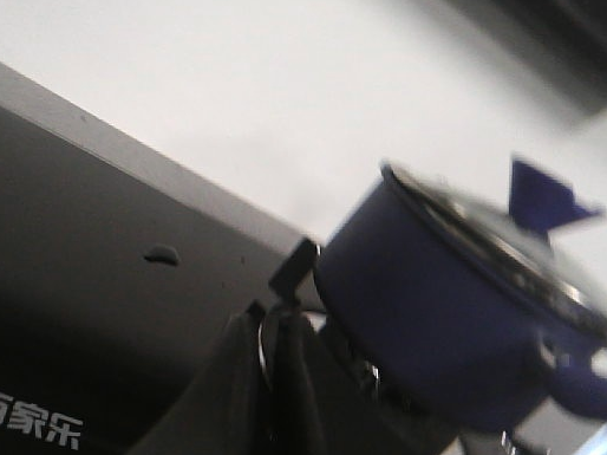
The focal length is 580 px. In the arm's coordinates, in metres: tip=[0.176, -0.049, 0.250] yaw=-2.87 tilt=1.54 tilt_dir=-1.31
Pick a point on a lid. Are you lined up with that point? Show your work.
Lid: at (504, 245)
Spot straight below the gripper: below the image
Error right in the image ≈ 0.130 m
Error up in the image ≈ 0.159 m
Image right, in the arm's axes = (cos(yaw), sin(yaw)) = (cos(-2.87), sin(-2.87)) = (-0.963, -0.268)
Image up, in the arm's axes = (-sin(yaw), cos(yaw)) = (0.268, -0.963)
Move = error right × image right + error up × image up = 0.130 × (-0.963, -0.268) + 0.159 × (0.268, -0.963) = (-0.083, -0.188) m
Goal = tip + move = (0.176, -0.049) + (-0.083, -0.188) = (0.093, -0.237) m
Length of the move = √((-0.083)² + (-0.188)²) = 0.206 m
Lined up (within 0.02 m)? 0.206 ≥ 0.02, so no
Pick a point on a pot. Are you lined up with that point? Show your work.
Pot: at (435, 310)
Spot straight below the gripper: below the image
Error right in the image ≈ 0.125 m
Error up in the image ≈ 0.159 m
Image right, in the arm's axes = (cos(yaw), sin(yaw)) = (cos(-2.87), sin(-2.87)) = (-0.963, -0.268)
Image up, in the arm's axes = (-sin(yaw), cos(yaw)) = (0.268, -0.963)
Move = error right × image right + error up × image up = 0.125 × (-0.963, -0.268) + 0.159 × (0.268, -0.963) = (-0.078, -0.187) m
Goal = tip + move = (0.176, -0.049) + (-0.078, -0.187) = (0.098, -0.236) m
Length of the move = √((-0.078)² + (-0.187)²) = 0.203 m
Lined up (within 0.02 m)? 0.203 ≥ 0.02, so no
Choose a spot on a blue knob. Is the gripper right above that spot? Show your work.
Blue knob: at (540, 196)
Spot straight below the gripper: below the image
Error right in the image ≈ 0.161 m
Error up in the image ≈ 0.209 m
Image right, in the arm's axes = (cos(yaw), sin(yaw)) = (cos(-2.87), sin(-2.87)) = (-0.963, -0.268)
Image up, in the arm's axes = (-sin(yaw), cos(yaw)) = (0.268, -0.963)
Move = error right × image right + error up × image up = 0.161 × (-0.963, -0.268) + 0.209 × (0.268, -0.963) = (-0.099, -0.244) m
Goal = tip + move = (0.176, -0.049) + (-0.099, -0.244) = (0.077, -0.293) m
Length of the move = √((-0.099)² + (-0.244)²) = 0.263 m
Lined up (within 0.02 m)? 0.263 ≥ 0.02, so no
